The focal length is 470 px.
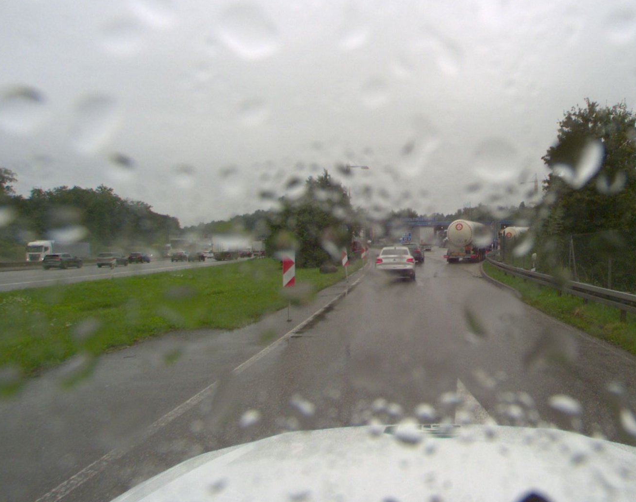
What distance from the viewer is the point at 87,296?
1740 cm

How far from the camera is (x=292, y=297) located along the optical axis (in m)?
14.1

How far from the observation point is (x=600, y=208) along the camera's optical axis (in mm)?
22445

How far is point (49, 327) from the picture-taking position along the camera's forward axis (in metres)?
10.6

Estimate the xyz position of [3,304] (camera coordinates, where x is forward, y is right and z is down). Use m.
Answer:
(14.43, -7.96, 1.38)

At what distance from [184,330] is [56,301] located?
812cm

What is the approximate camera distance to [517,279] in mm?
16286

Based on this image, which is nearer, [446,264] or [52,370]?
[52,370]

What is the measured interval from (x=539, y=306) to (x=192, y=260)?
67803 mm

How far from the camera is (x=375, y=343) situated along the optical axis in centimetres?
755

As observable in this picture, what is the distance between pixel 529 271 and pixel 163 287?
15396mm

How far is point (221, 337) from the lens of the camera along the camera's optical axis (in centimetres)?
1001

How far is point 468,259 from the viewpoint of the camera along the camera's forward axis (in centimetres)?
3343

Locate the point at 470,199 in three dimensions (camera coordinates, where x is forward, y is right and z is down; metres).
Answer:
(33.43, 11.52, -3.82)

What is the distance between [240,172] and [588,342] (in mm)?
7215

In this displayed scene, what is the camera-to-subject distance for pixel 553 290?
1300 centimetres

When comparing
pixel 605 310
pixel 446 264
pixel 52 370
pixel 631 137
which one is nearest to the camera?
pixel 52 370

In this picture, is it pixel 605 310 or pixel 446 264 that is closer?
pixel 605 310

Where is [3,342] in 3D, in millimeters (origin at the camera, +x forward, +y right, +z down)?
(8875, -4903, 1457)

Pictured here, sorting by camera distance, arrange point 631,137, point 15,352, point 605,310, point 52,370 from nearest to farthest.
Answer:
point 52,370
point 15,352
point 605,310
point 631,137

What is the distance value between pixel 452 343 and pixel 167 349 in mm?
4419

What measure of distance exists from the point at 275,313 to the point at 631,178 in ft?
70.2

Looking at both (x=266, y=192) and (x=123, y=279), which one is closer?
(x=266, y=192)
